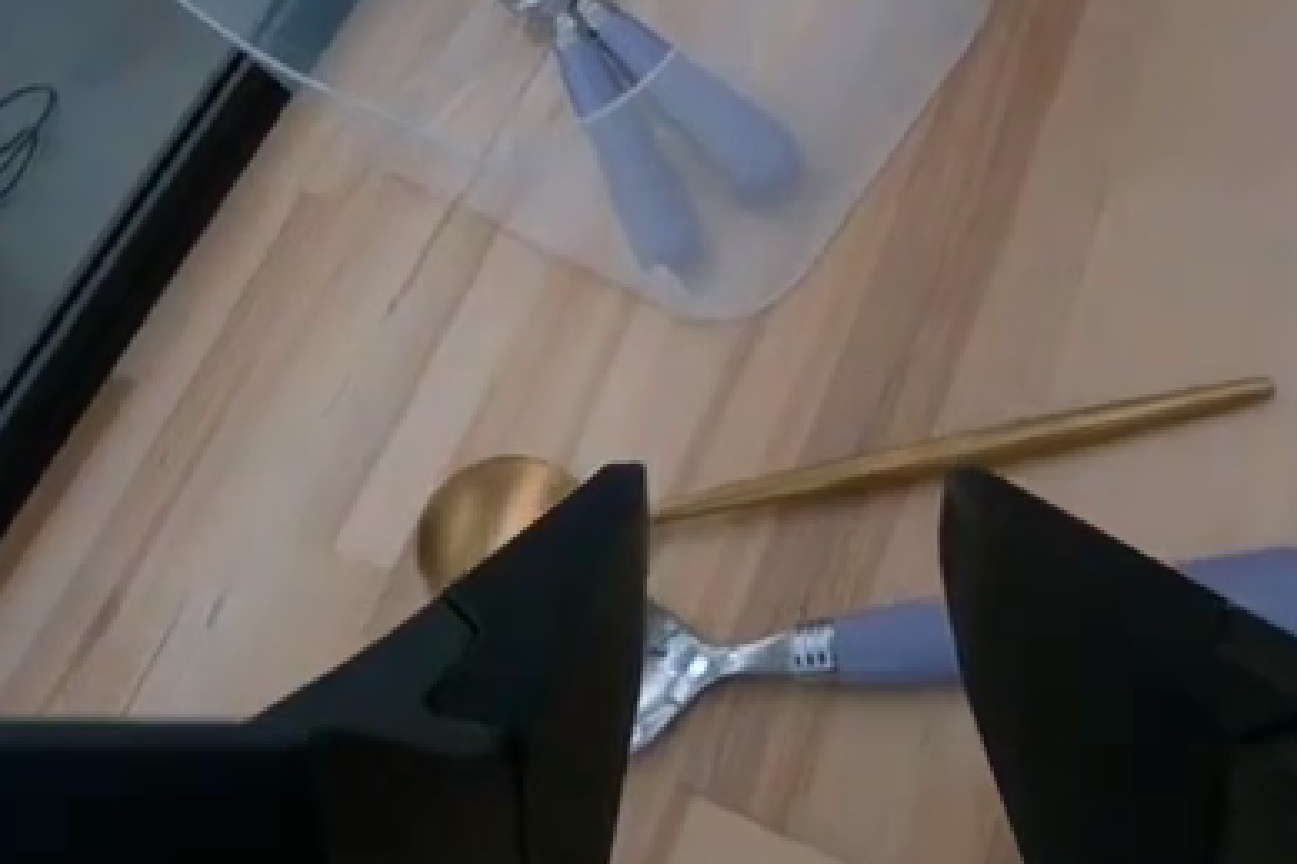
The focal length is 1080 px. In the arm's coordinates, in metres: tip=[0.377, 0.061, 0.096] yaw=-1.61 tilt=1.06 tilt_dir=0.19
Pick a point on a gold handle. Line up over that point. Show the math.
Gold handle: pixel (1058, 432)
Spot straight below the gripper: (1002, 793)
Error right in the picture: about 0.024 m
Error up in the picture: about 0.063 m
Picture right, in the arm's axes = (cos(yaw), sin(yaw)) = (cos(-1.61), sin(-1.61)) = (-0.039, -0.999)
Picture up, in the arm's axes = (-sin(yaw), cos(yaw)) = (0.999, -0.039)
Move = error right * picture right + error up * picture up = 0.024 * (-0.039, -0.999) + 0.063 * (0.999, -0.039) = (0.062, -0.026) m
Target = tip + move = (0.377, 0.061) + (0.062, -0.026) = (0.439, 0.035) m
Length of the move = sqrt(0.062^2 + (-0.026)^2) = 0.067 m
Lined up already (within 0.02 m)? 0.067 >= 0.02, so no
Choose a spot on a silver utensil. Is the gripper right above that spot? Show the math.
Silver utensil: pixel (881, 648)
Spot straight below the gripper: (1002, 793)
Error right in the picture: about -0.016 m
Error up in the picture: about 0.024 m
Picture right, in the arm's axes = (cos(yaw), sin(yaw)) = (cos(-1.61), sin(-1.61)) = (-0.039, -0.999)
Picture up, in the arm's axes = (-sin(yaw), cos(yaw)) = (0.999, -0.039)
Move = error right * picture right + error up * picture up = -0.016 * (-0.039, -0.999) + 0.024 * (0.999, -0.039) = (0.025, 0.015) m
Target = tip + move = (0.377, 0.061) + (0.025, 0.015) = (0.402, 0.076) m
Length of the move = sqrt(0.025^2 + 0.015^2) = 0.029 m
Lined up (within 0.02 m)? 0.029 >= 0.02, so no
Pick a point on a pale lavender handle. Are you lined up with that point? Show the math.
Pale lavender handle: pixel (748, 145)
Spot straight below the gripper: (1002, 793)
Error right in the picture: about -0.035 m
Error up in the picture: about 0.159 m
Picture right, in the arm's axes = (cos(yaw), sin(yaw)) = (cos(-1.61), sin(-1.61)) = (-0.039, -0.999)
Picture up, in the arm's axes = (-sin(yaw), cos(yaw)) = (0.999, -0.039)
Move = error right * picture right + error up * picture up = -0.035 * (-0.039, -0.999) + 0.159 * (0.999, -0.039) = (0.160, 0.029) m
Target = tip + move = (0.377, 0.061) + (0.160, 0.029) = (0.537, 0.090) m
Length of the move = sqrt(0.160^2 + 0.029^2) = 0.163 m
Lined up (within 0.02 m)? 0.163 >= 0.02, so no
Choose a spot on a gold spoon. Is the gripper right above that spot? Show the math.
Gold spoon: pixel (501, 492)
Spot straight below the gripper: (1002, 793)
Error right in the picture: about -0.095 m
Error up in the picture: about 0.068 m
Picture right, in the arm's axes = (cos(yaw), sin(yaw)) = (cos(-1.61), sin(-1.61)) = (-0.039, -0.999)
Picture up, in the arm's axes = (-sin(yaw), cos(yaw)) = (0.999, -0.039)
Move = error right * picture right + error up * picture up = -0.095 * (-0.039, -0.999) + 0.068 * (0.999, -0.039) = (0.072, 0.092) m
Target = tip + move = (0.377, 0.061) + (0.072, 0.092) = (0.449, 0.153) m
Length of the move = sqrt(0.072^2 + 0.092^2) = 0.117 m
Lined up (within 0.02 m)? 0.117 >= 0.02, so no
